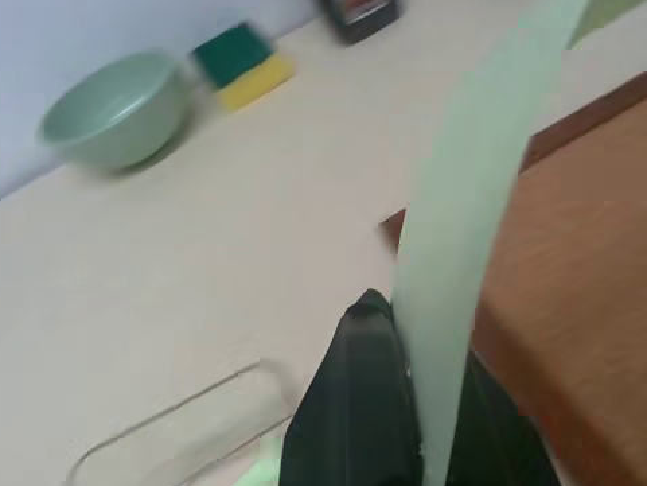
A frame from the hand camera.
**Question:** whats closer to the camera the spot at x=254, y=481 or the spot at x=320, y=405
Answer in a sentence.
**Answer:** Of the two, the spot at x=254, y=481 and the spot at x=320, y=405, the one nearest the camera is the spot at x=320, y=405.

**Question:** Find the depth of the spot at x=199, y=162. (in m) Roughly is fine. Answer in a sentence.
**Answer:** The scene depth at the spot at x=199, y=162 is 0.45m.

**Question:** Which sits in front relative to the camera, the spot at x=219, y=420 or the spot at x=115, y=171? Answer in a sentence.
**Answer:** Of the spot at x=219, y=420 and the spot at x=115, y=171, the one in front from the camera's view is the spot at x=219, y=420.

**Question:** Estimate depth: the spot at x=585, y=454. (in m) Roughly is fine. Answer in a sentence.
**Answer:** From where the picture was taken, the spot at x=585, y=454 is about 0.18m away.

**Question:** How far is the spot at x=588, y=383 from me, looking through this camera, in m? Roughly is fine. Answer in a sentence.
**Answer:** From the viewpoint of this photo, the spot at x=588, y=383 is 0.20m away.

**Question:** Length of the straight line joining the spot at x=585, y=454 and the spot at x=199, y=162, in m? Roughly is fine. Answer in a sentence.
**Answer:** distance from the spot at x=585, y=454 to the spot at x=199, y=162 is roughly 0.36m

